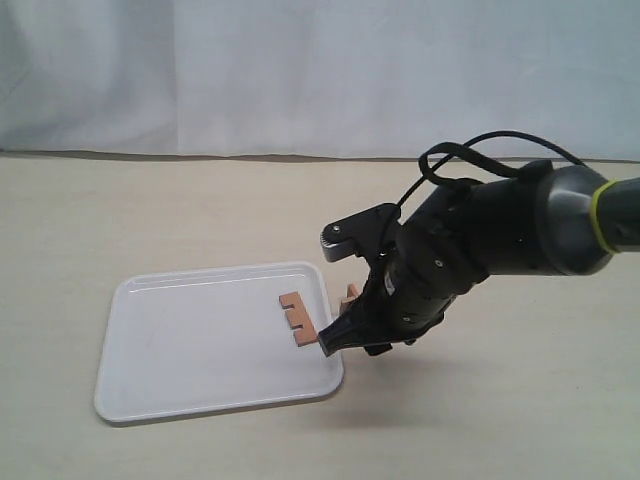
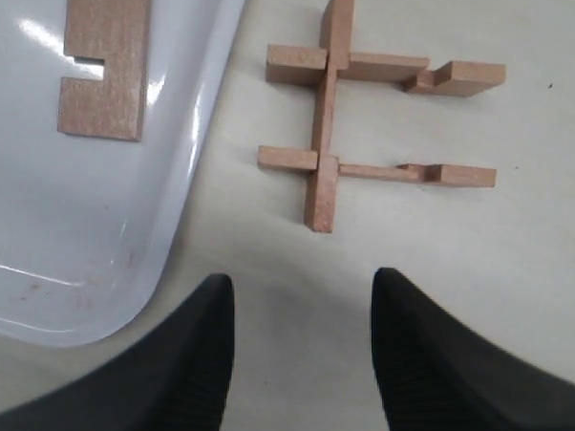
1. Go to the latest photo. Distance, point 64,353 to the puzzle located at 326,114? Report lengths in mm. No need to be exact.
118mm
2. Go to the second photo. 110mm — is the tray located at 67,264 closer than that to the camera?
no
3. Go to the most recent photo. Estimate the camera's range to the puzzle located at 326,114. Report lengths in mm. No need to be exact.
143mm
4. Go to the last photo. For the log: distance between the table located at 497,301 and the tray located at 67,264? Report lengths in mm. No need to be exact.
152mm
